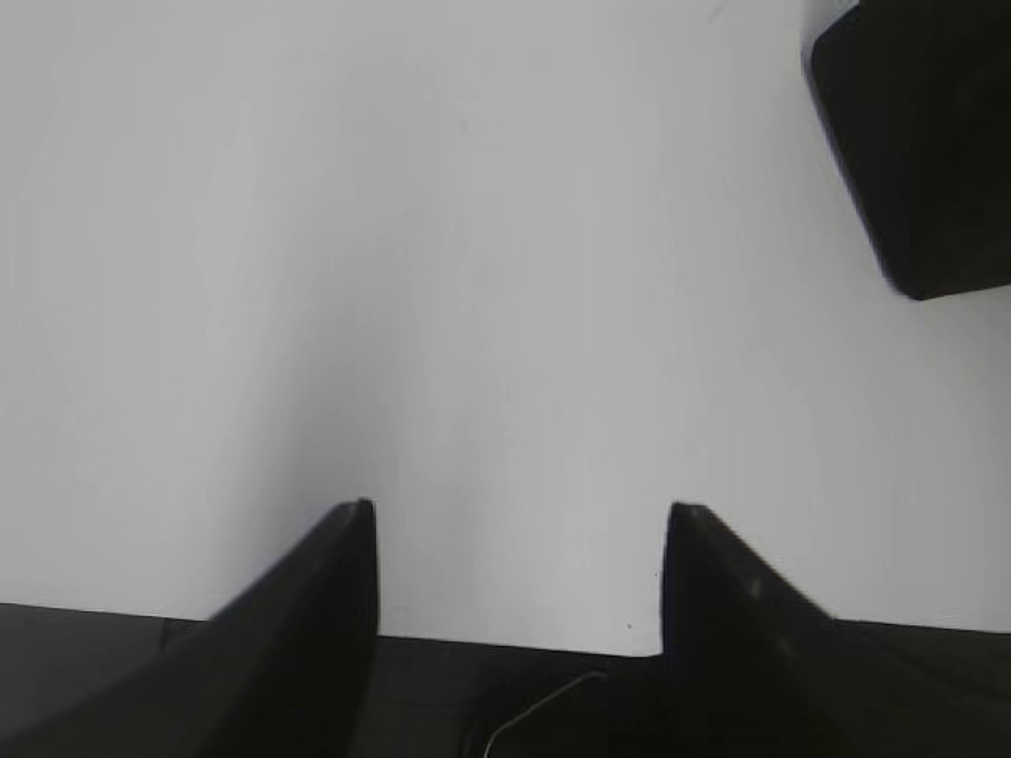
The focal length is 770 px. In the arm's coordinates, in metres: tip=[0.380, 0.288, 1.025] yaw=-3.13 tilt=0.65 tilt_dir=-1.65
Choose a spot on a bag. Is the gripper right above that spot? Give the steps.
Bag: at (924, 142)
Where the gripper would land: (476, 577)
Error right in the image: about 0.199 m
Error up in the image: about 0.194 m
Image right, in the arm's axes = (cos(yaw), sin(yaw)) = (cos(-3.13), sin(-3.13)) = (-1.000, -0.012)
Image up, in the arm's axes = (-sin(yaw), cos(yaw)) = (0.012, -1.000)
Move = error right * image right + error up * image up = 0.199 * (-1.000, -0.012) + 0.194 * (0.012, -1.000) = (-0.197, -0.196) m
Goal = tip + move = (0.380, 0.288) + (-0.197, -0.196) = (0.183, 0.092) m
Distance to move = sqrt((-0.197)^2 + (-0.196)^2) = 0.278 m
Lined up (within 0.02 m)? 0.278 >= 0.02, so no
